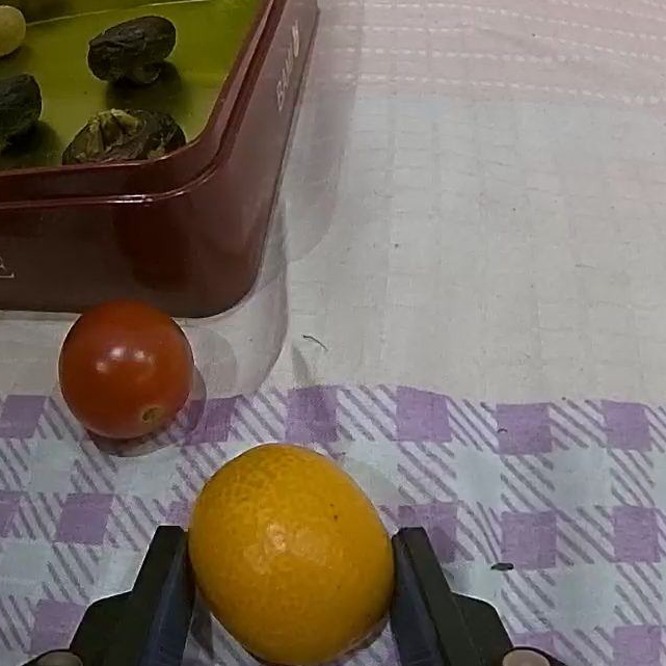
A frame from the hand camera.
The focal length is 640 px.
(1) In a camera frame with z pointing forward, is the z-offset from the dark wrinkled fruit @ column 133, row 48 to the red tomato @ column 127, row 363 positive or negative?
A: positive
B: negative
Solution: B: negative
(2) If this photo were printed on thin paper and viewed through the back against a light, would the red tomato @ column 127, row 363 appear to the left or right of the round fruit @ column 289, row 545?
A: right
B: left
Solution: A: right
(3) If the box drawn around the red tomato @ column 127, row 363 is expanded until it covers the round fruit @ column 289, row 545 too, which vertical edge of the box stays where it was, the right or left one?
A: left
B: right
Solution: A: left
